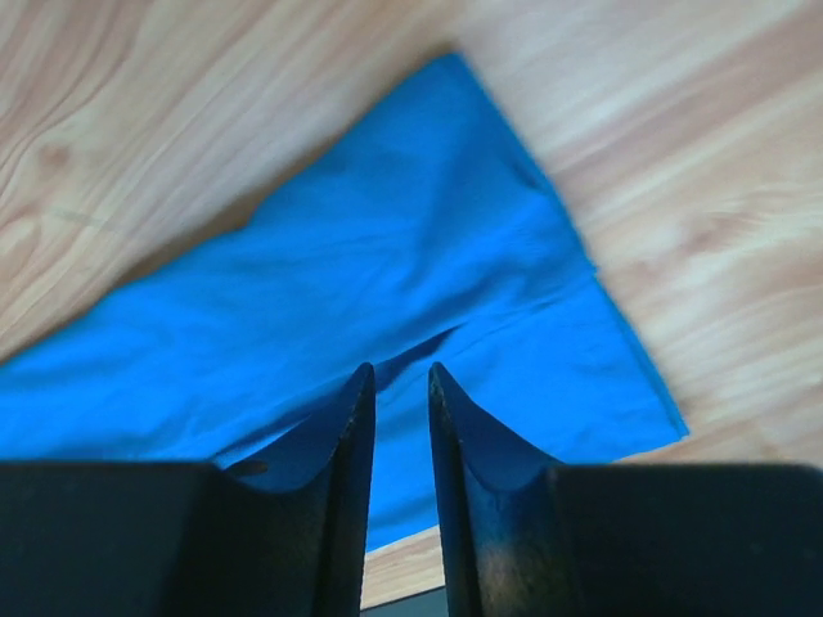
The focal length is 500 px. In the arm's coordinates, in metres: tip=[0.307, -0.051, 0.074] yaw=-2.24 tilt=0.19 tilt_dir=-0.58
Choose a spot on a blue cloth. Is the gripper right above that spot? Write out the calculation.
Blue cloth: pixel (425, 244)
Spot straight below the gripper: (405, 273)
Gap right in the picture ≈ 0.007 m
Gap up in the picture ≈ 0.014 m
Picture right, in the arm's axes = (cos(yaw), sin(yaw)) = (cos(-2.24), sin(-2.24)) = (-0.620, -0.784)
Picture up, in the arm's axes = (-sin(yaw), cos(yaw)) = (0.784, -0.620)
Move = gap right · picture right + gap up · picture up = 0.007 · (-0.620, -0.784) + 0.014 · (0.784, -0.620) = (0.007, -0.014) m
Target = tip + move = (0.307, -0.051) + (0.007, -0.014) = (0.314, -0.065) m
Distance to move = √(0.007² + (-0.014)²) = 0.016 m
Lined up (within 0.02 m)? 0.016 < 0.02, so yes
